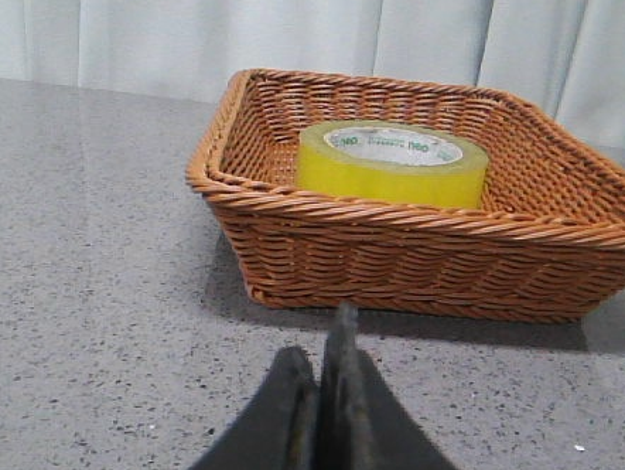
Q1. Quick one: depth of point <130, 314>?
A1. 32.1 centimetres.

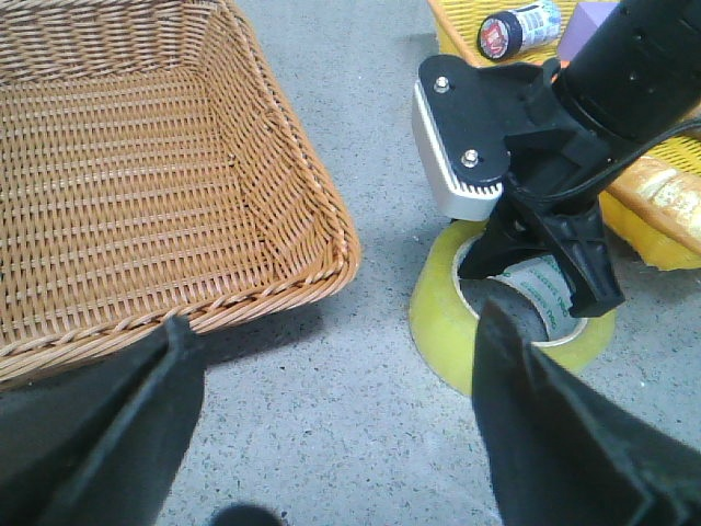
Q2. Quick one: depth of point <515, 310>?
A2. 36.0 centimetres.

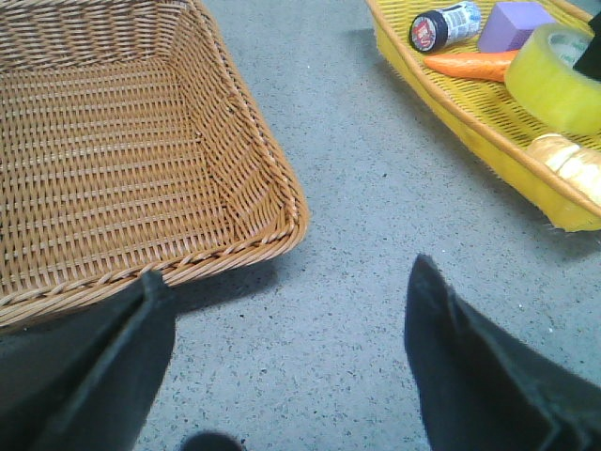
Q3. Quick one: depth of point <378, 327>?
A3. 31.9 centimetres.

